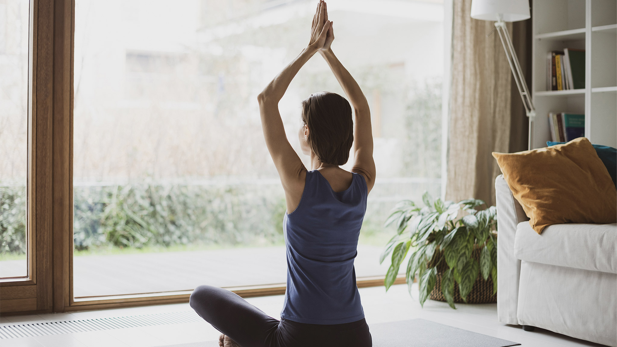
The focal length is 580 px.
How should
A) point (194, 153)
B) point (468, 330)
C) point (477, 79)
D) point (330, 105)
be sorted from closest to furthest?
point (330, 105) < point (468, 330) < point (477, 79) < point (194, 153)

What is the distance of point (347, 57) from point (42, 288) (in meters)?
3.38

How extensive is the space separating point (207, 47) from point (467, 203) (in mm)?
2745

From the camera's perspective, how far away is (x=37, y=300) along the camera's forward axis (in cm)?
276

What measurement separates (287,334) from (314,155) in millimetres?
481

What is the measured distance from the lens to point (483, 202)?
3088mm

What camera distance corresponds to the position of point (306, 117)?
1.54 m

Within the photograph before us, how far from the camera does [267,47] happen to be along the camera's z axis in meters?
5.07

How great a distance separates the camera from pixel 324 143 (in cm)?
152

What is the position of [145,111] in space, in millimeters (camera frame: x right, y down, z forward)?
(-1322, -505, 4703)

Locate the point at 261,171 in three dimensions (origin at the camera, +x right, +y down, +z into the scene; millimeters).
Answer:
(-416, -20, 5148)

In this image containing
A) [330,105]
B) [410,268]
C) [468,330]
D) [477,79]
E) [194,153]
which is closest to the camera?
[330,105]

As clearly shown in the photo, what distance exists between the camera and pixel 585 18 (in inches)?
148

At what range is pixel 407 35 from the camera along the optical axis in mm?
4980

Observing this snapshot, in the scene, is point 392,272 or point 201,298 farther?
point 392,272

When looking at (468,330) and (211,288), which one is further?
(468,330)

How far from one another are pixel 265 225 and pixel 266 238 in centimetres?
12

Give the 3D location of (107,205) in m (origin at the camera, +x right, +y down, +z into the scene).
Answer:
(-1.57, 0.25, 4.54)

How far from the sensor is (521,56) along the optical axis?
3928 millimetres

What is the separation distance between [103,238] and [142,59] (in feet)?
4.76

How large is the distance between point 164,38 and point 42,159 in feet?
7.23

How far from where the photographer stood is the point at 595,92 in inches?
136
